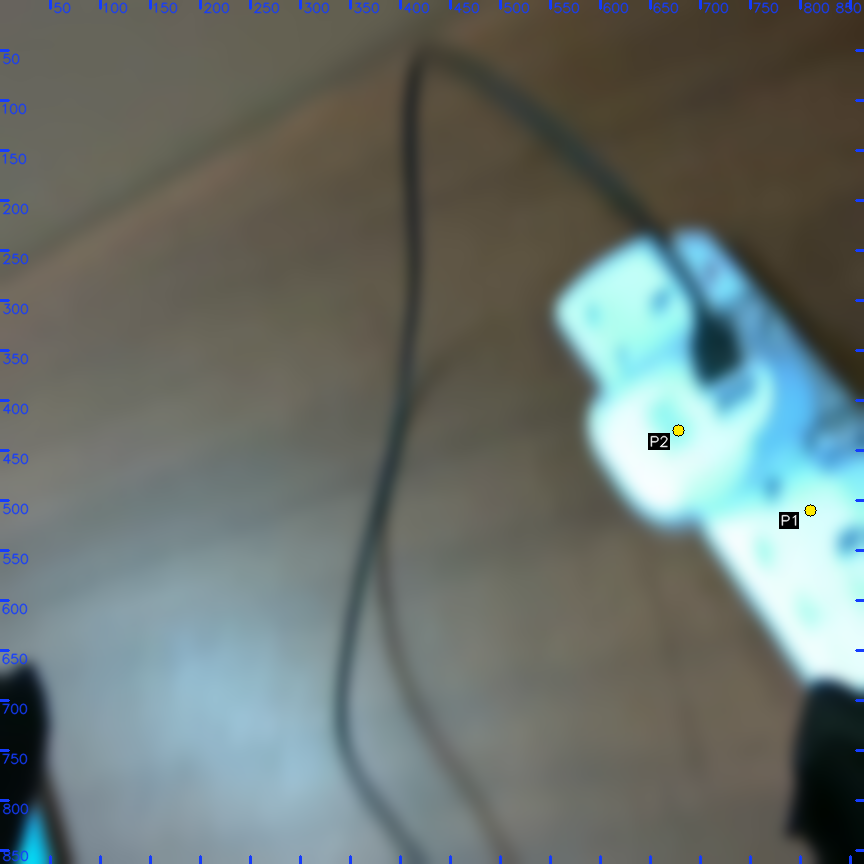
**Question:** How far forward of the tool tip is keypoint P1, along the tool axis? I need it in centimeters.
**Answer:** 14.8

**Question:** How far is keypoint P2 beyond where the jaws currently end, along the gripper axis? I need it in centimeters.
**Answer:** 15.1

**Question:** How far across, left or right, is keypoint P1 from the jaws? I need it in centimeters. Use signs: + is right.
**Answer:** 12.5

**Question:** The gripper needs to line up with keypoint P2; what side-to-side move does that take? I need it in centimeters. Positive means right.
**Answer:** 7.9

